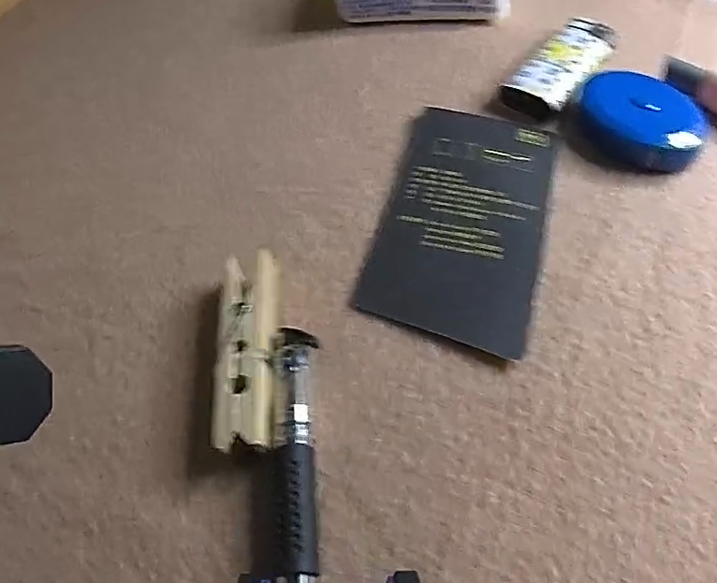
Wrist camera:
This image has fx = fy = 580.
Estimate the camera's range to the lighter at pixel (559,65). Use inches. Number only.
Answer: 8.3
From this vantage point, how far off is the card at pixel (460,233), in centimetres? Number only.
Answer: 17.4
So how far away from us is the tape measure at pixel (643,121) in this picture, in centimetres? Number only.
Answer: 18.3
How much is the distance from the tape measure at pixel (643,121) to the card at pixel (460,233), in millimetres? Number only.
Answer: 84
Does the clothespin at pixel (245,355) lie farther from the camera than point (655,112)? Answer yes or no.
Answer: No
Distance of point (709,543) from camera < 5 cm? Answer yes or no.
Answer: No
